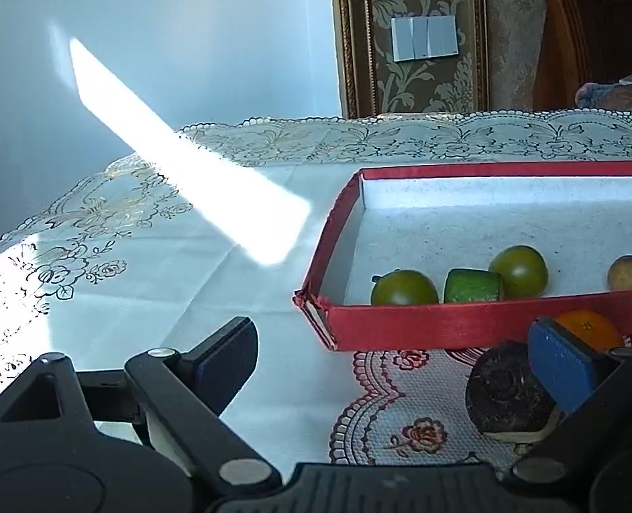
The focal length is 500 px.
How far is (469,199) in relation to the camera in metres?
0.390

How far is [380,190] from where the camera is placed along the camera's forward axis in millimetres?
399

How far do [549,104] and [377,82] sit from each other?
22.45 inches

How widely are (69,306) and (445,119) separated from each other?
52.7 centimetres

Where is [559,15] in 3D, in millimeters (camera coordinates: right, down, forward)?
(613, -618, 1072)

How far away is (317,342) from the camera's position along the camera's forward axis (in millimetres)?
267

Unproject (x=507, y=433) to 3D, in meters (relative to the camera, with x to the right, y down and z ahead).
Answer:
(0.074, 0.073, 0.182)

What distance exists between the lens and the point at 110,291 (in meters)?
0.337

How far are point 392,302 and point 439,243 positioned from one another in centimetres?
11.5

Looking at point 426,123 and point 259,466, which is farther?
point 426,123

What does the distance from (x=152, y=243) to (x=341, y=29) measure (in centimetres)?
62.5

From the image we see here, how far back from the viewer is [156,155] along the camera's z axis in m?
0.646

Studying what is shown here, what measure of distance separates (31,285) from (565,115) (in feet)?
2.132

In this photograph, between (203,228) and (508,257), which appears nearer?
(508,257)

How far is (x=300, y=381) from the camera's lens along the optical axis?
9.49 inches

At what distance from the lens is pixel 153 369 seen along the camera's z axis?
9.4cm

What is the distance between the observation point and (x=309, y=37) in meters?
0.891

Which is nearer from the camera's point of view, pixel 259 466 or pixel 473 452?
pixel 259 466

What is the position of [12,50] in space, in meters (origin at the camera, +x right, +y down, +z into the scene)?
(-0.520, -0.317, 0.673)

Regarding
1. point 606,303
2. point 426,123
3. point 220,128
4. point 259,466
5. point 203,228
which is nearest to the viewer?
point 259,466

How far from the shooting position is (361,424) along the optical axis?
0.694 feet

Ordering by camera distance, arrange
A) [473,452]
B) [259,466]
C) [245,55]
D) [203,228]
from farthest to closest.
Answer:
[245,55]
[203,228]
[473,452]
[259,466]

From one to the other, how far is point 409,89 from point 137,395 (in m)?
0.992
